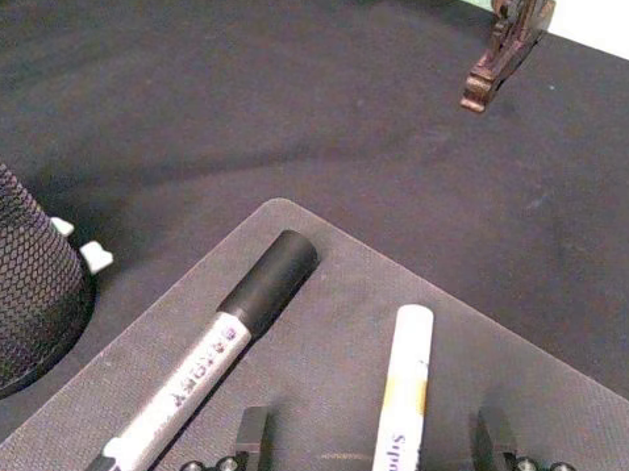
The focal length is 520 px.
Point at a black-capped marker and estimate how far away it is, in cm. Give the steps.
Position in the image: (183, 390)
Edge pixels: (165, 382), (197, 409)
Size in the image = √((197 - 165)² + (409 - 382)²) = 42 px
Actual size ≈ 1.5 cm
Depth = focal length · actual size / size in the image = 520 · 1.5 / 42 = 18.6 cm
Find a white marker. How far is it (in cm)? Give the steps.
Position in the image: (396, 405)
Edge pixels: (381, 414), (424, 420)
Size in the image = √((424 - 381)² + (420 - 414)²) = 43 px
Actual size ≈ 1.5 cm
Depth = focal length · actual size / size in the image = 520 · 1.5 / 43 = 18.1 cm
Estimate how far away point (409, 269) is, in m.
0.230
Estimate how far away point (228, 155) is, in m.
0.271
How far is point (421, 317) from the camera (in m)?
0.202
